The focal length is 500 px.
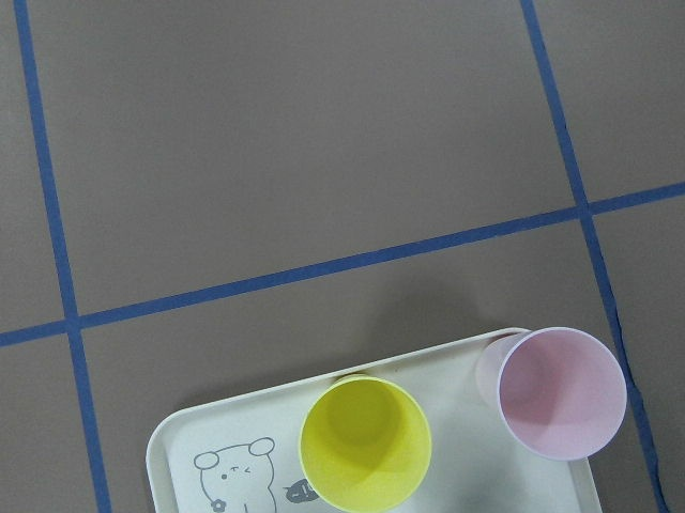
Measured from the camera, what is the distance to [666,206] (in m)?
0.387

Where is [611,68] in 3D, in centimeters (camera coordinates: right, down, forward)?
(21.5, -15.3, 39.7)

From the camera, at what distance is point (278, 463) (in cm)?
36.5

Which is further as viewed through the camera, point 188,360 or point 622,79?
point 622,79

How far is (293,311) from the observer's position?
1.235 ft

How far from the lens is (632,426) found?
0.371 meters

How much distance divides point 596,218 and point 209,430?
1.099 ft

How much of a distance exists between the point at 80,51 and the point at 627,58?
1.435 ft

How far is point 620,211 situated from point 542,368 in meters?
0.138

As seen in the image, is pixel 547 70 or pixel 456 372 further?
pixel 547 70

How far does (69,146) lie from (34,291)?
0.114m

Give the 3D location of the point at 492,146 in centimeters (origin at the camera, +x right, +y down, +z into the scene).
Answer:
(11.7, -8.8, 39.0)

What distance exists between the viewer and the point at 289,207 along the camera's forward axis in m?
0.384

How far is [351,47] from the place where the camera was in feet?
1.302

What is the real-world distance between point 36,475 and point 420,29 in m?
0.448

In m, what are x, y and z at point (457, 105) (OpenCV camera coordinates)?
(0.090, -0.122, 0.393)

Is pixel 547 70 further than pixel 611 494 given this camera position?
Yes

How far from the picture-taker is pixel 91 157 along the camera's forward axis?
15.19 inches

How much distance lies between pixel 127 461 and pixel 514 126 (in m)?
0.388

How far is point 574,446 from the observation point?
298mm

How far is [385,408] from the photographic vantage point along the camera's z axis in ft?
1.204
